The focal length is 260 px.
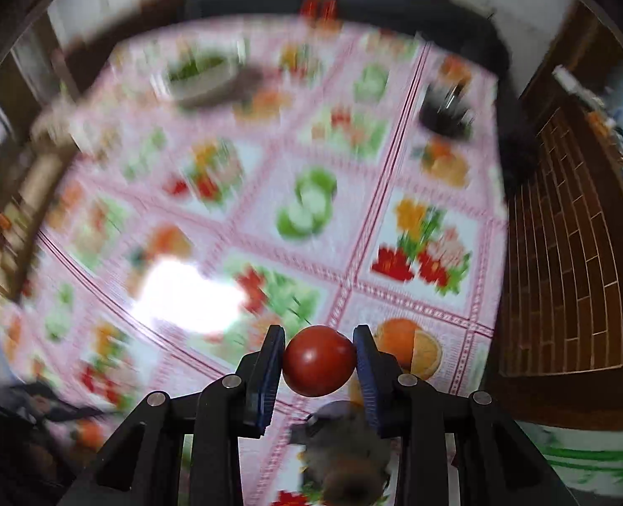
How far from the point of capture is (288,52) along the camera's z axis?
34.6 cm

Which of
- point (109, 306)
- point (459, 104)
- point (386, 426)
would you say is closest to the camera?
point (386, 426)

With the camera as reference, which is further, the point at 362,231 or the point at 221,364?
the point at 362,231

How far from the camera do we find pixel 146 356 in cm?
19.7

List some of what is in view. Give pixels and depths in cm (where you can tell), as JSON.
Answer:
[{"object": "brown brick-pattern cabinet", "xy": [568, 251]}, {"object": "fruit-print tablecloth", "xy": [268, 187], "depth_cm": 26.4}, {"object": "round red fruit", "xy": [318, 362], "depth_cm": 9.8}, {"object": "brown-capped jar", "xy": [343, 459]}]

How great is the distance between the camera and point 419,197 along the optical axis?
0.255m

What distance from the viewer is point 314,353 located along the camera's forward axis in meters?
0.100

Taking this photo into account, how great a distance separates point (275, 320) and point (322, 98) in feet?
1.011

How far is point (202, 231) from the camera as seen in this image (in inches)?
9.70

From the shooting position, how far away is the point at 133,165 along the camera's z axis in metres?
0.284

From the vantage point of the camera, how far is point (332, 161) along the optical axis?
0.276m

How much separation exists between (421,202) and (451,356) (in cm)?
15.8

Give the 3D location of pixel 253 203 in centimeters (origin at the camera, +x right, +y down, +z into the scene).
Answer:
(-6.0, -5.1, 25.8)

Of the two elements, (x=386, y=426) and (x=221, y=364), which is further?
(x=221, y=364)

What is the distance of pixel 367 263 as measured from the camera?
232 millimetres

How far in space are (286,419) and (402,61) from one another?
1.731 feet

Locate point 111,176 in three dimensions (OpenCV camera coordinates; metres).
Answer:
(-0.292, -0.117, 0.280)

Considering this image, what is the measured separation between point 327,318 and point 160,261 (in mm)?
178
